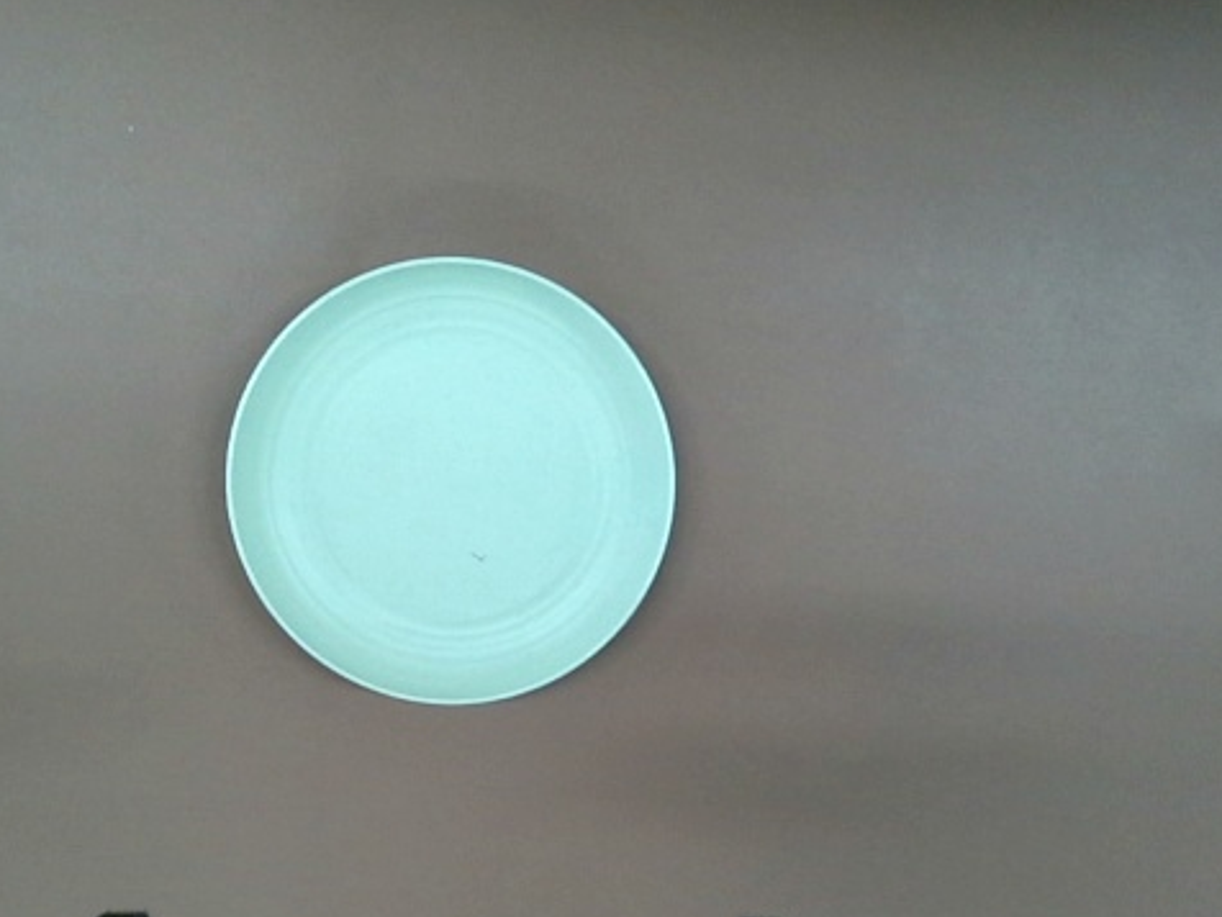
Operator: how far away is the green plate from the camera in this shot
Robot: 50.8 cm
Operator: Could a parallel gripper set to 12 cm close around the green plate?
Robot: nope
